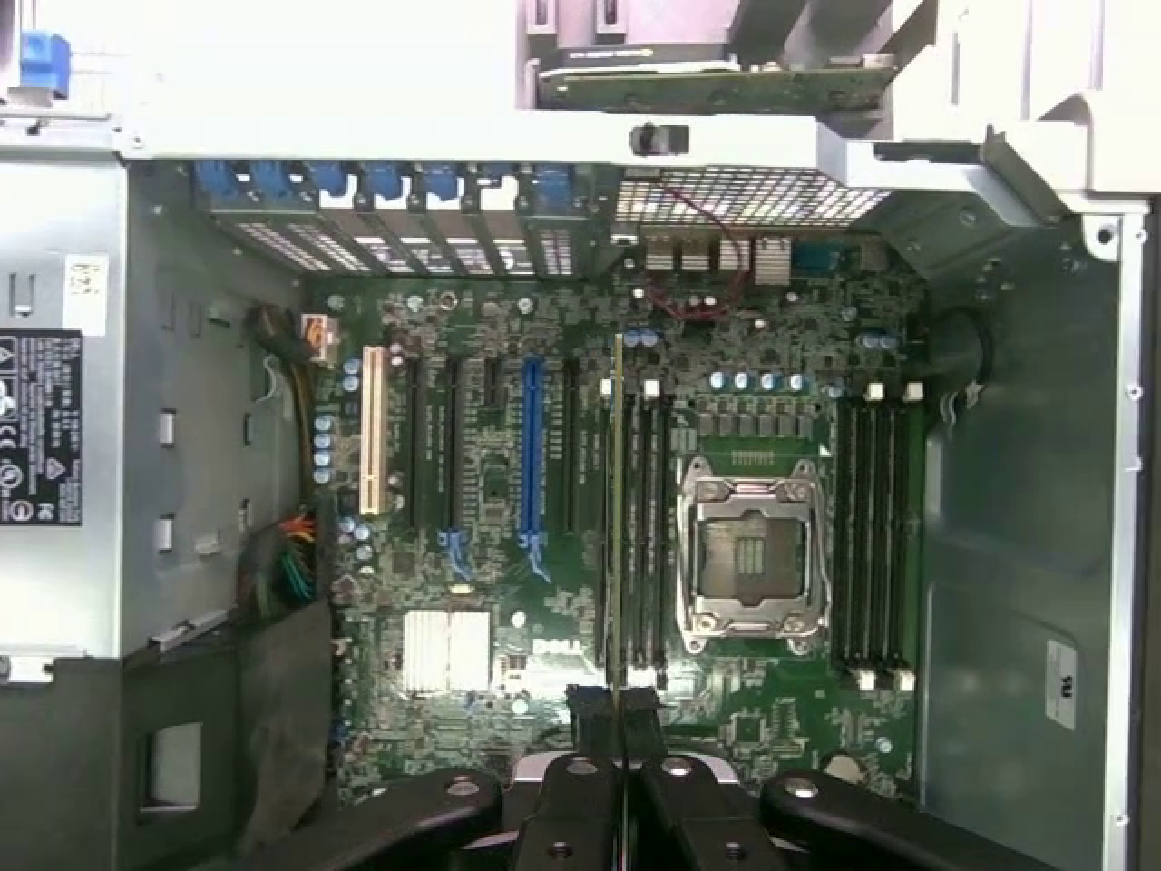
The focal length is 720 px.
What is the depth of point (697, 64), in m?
0.315
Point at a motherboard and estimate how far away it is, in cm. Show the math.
Pixel: (759, 498)
Opposite edges: (338, 520), (918, 514)
Span in pixels = √((918 − 338)² + (520 − 514)²) = 580 px
True span ≈ 30.7 cm
Depth = focal length × true span ÷ span in pixels = 720 × 30.7 ÷ 580 = 38.1 cm
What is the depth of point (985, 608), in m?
0.322
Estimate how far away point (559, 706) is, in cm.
38.0
